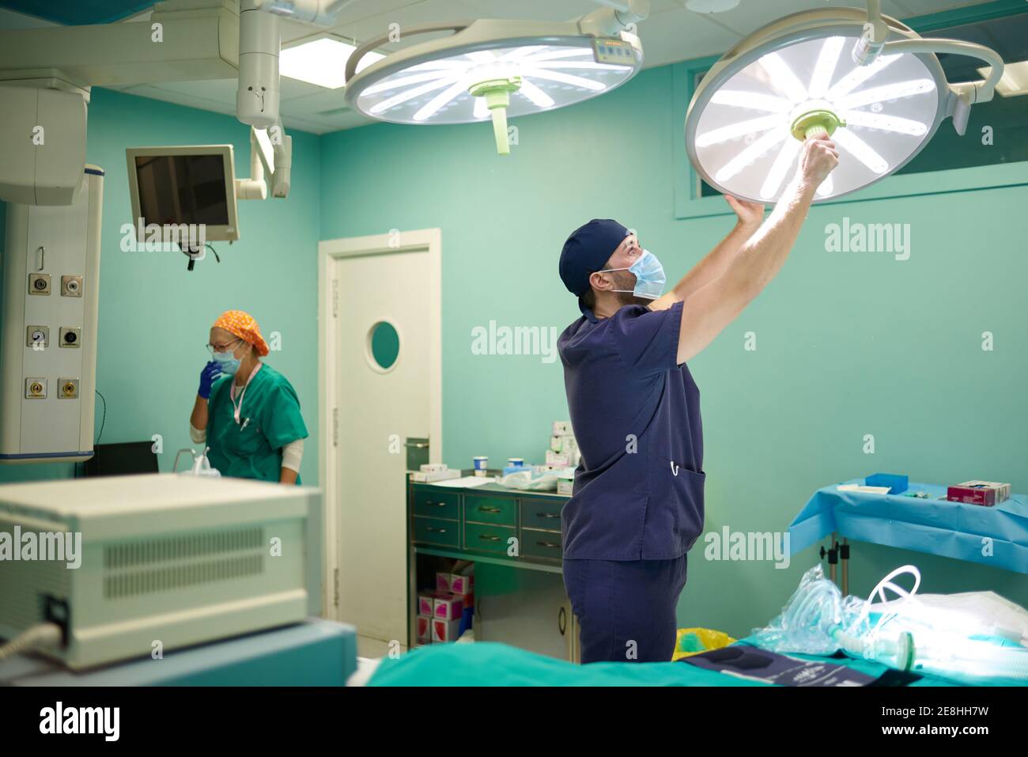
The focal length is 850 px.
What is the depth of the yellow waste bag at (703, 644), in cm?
297.1
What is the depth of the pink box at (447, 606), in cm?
406.2
